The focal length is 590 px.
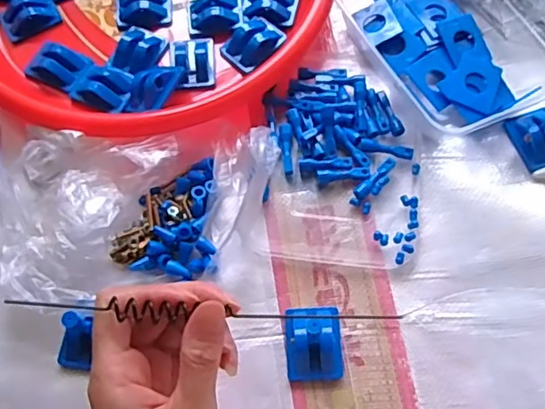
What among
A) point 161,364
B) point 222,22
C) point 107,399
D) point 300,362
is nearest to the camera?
point 107,399

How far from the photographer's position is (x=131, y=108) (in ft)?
1.432

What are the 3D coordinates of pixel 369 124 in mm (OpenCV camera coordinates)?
(69, -57, 421)

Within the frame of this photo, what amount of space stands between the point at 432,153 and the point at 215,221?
0.542 ft

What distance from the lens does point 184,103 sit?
1.437ft

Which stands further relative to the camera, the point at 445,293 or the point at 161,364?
the point at 445,293

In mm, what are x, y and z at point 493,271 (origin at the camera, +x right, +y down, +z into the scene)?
(145, 44, 384)

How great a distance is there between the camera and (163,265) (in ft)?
1.251

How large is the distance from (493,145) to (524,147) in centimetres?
2.1

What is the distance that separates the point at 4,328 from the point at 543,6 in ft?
1.432

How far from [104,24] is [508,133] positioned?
32.3 cm

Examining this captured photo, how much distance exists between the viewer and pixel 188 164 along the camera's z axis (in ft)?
1.351

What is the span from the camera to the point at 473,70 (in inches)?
17.16

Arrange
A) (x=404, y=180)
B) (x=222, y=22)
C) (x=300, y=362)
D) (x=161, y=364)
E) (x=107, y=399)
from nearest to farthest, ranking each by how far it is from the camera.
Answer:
1. (x=107, y=399)
2. (x=161, y=364)
3. (x=300, y=362)
4. (x=404, y=180)
5. (x=222, y=22)

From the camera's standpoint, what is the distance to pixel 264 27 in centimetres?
46.0

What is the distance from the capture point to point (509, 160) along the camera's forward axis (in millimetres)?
421

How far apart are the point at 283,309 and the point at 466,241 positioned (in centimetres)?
13.1

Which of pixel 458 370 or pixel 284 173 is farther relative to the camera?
pixel 284 173

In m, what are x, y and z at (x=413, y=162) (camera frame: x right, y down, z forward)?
(0.099, -0.030, 0.413)

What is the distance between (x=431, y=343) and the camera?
0.366 metres

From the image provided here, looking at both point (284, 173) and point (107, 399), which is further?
point (284, 173)

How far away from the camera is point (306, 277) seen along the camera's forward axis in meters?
0.387

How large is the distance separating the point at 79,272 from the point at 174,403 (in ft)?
0.433
